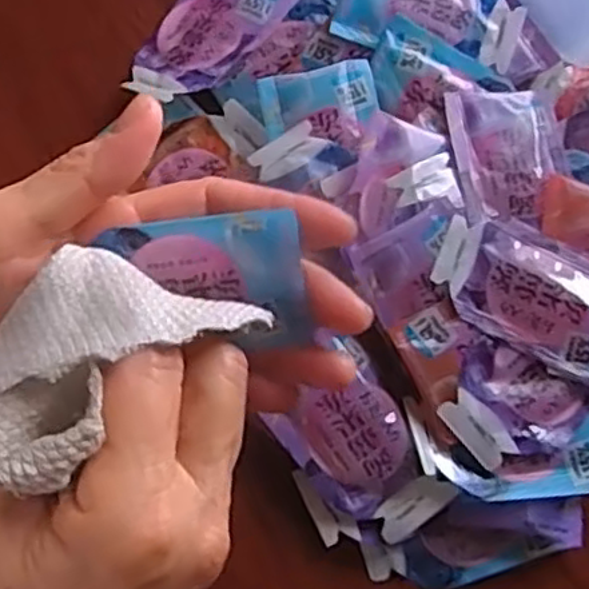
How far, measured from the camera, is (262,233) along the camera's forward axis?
24.1 cm

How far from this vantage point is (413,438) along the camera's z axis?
1.010 ft

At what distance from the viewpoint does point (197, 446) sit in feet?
0.724

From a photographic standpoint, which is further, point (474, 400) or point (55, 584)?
point (474, 400)

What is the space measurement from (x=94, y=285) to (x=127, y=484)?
0.054 meters

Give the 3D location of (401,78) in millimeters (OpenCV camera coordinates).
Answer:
(45, -90, 331)

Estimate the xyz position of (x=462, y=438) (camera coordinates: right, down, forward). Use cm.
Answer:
(6.1, 5.2, 30.4)

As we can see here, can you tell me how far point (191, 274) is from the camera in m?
0.245

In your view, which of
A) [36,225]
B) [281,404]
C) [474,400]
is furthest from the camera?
[474,400]

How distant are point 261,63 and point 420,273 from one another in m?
0.112

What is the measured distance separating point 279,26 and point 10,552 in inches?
9.08

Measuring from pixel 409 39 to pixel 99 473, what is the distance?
220mm

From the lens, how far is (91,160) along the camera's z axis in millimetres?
226

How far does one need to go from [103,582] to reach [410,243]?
16.5 cm

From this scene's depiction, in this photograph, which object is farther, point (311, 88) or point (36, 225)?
point (311, 88)

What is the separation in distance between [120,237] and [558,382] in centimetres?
17.6

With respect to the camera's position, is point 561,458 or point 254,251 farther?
point 561,458

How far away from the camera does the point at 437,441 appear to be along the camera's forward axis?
1.006ft

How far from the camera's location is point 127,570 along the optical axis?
0.667ft

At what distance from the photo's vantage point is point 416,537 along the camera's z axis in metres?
0.308

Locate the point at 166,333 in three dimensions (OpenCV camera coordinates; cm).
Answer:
(-3.4, 1.0, 21.5)

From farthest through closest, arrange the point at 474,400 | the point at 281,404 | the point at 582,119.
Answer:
the point at 582,119, the point at 474,400, the point at 281,404

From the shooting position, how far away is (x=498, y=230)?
1.044 feet
